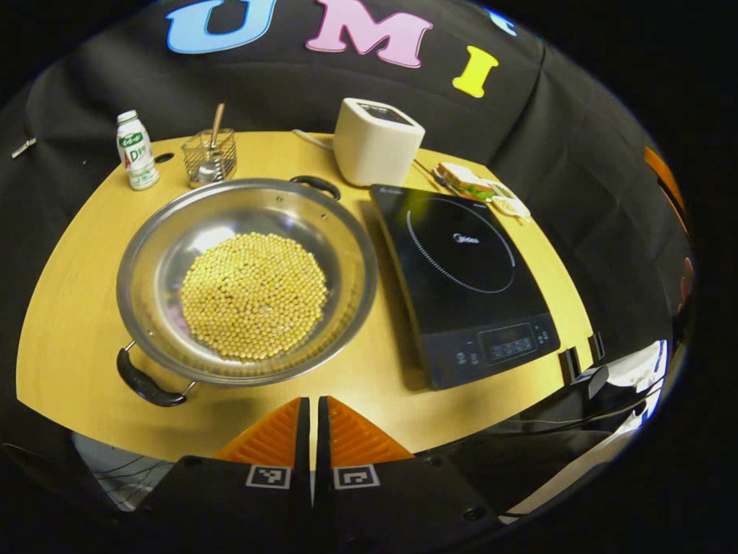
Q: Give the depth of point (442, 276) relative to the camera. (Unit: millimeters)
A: About 308 millimeters
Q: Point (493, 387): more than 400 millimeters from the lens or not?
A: No
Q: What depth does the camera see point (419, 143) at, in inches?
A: About 15.8 inches
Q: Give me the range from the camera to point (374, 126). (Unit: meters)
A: About 0.361 meters
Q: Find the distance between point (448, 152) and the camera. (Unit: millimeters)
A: About 919 millimeters
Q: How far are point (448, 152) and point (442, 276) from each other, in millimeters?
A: About 882 millimeters
